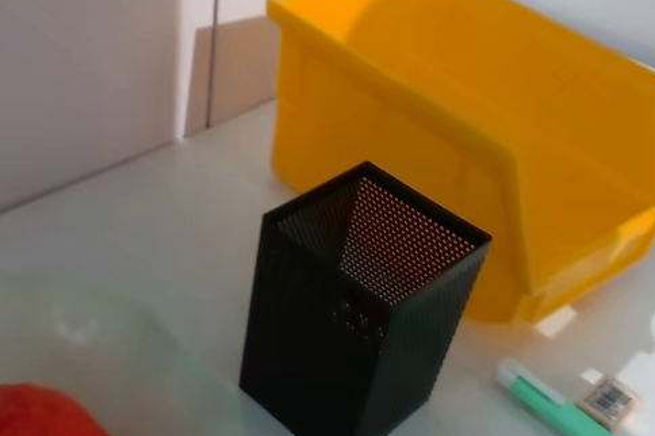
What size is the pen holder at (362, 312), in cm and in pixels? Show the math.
Real span ≈ 12.8 cm
Opposite edges: (294, 433), (398, 180)
Span in the image = sqrt((398 - 294)^2 + (433 - 180)^2) = 274 px
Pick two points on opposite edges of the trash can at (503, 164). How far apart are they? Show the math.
Real span ≈ 23.9 cm
Opposite edges: (279, 51), (654, 241)
Span in the image = sqrt((654 - 279)^2 + (241 - 51)^2) = 420 px
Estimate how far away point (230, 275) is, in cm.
47.6
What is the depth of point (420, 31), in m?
0.546
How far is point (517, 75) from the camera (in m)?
0.505
